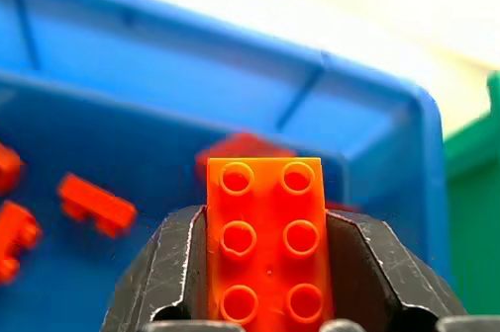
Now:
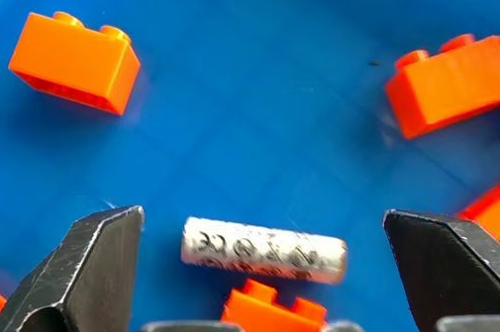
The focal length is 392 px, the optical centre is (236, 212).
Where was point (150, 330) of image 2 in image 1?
on the gripper
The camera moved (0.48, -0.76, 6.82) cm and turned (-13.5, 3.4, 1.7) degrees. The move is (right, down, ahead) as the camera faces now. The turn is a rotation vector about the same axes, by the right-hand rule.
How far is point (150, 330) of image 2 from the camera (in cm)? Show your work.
Match in image 1: it moves with the camera, so can't triangulate
Estimated depth: about 5.4 cm
